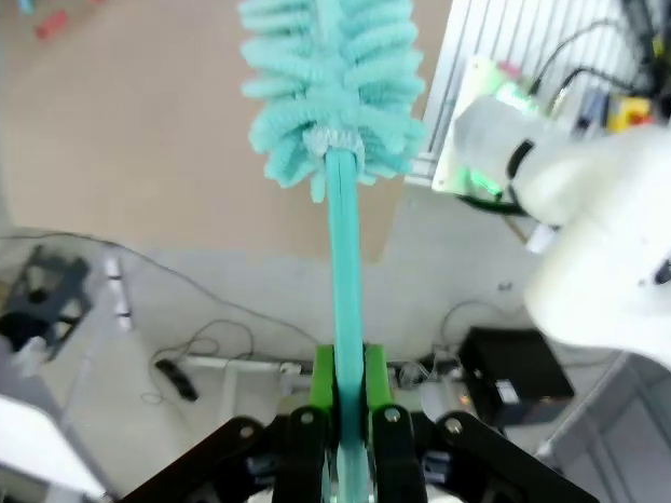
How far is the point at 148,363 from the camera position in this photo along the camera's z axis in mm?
1932

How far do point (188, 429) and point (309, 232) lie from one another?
2.346 meters

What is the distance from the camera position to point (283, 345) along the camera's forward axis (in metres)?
1.892

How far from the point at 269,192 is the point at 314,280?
3.958ft

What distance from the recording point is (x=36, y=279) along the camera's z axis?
4.969 ft

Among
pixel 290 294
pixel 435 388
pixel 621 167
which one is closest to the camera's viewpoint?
pixel 621 167

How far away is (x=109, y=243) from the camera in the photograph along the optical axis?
150.0cm

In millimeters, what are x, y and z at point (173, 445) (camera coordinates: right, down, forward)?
(-1184, 1404, 2442)

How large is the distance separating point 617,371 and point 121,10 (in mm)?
3406

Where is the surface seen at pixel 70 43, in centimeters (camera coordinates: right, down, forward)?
(-32.8, -25.9, 35.7)

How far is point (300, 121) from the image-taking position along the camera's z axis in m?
0.119

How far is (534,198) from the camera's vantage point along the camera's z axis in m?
0.420

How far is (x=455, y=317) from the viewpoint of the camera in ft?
6.099

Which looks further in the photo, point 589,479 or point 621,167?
point 589,479

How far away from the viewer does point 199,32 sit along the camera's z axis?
379mm

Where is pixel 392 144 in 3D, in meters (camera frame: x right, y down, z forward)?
(0.019, -0.036, 0.127)

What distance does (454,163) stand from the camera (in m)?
0.631

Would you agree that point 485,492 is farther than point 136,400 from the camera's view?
No

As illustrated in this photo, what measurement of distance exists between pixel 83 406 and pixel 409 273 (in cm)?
234.3

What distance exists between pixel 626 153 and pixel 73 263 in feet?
6.291

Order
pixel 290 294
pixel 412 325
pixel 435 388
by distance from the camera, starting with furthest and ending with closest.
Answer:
pixel 435 388 > pixel 412 325 > pixel 290 294

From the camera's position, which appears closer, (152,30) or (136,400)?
(152,30)

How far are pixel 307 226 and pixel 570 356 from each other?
95.76 inches
